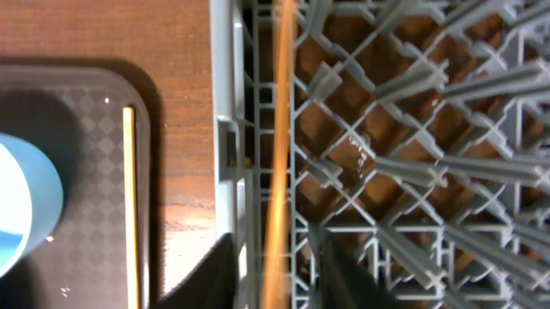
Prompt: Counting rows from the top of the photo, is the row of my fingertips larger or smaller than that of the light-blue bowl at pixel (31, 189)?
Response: larger

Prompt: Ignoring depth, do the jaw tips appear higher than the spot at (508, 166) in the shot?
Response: no

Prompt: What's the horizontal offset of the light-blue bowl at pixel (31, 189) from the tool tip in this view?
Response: 6.7 inches left

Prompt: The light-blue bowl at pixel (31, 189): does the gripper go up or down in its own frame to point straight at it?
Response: down

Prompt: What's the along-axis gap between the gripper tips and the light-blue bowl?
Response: 3.6 inches

